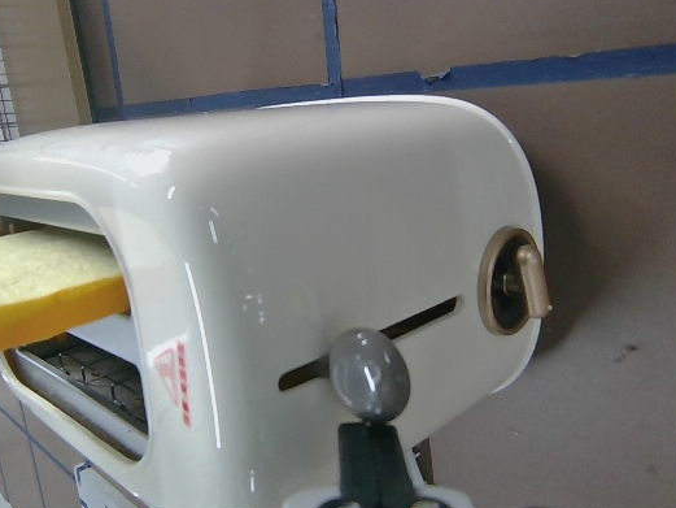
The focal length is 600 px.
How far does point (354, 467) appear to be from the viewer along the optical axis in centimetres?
13.4

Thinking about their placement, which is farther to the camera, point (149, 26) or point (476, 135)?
point (149, 26)

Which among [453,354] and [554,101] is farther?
[554,101]

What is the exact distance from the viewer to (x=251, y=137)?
0.176 m

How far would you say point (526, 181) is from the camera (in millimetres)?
233

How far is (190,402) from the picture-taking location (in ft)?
0.523

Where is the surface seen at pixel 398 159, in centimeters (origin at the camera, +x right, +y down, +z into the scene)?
(2.0, -3.1, 19.4)

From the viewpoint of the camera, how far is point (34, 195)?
0.680ft

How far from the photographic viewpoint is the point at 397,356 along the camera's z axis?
0.516 feet

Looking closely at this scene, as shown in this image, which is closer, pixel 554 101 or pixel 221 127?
pixel 221 127

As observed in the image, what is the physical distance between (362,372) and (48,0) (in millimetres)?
484

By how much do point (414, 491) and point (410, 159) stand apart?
0.358 feet

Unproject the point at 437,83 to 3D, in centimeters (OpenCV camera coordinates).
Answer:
(4.5, -7.7, 27.1)

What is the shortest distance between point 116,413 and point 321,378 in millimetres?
101

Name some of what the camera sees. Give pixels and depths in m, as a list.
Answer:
- lever knob (370, 374): 0.153 m
- brass-coloured dial (517, 299): 0.219 m

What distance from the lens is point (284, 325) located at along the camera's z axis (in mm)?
155

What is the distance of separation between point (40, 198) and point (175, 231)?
0.093m

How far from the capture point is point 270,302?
154mm
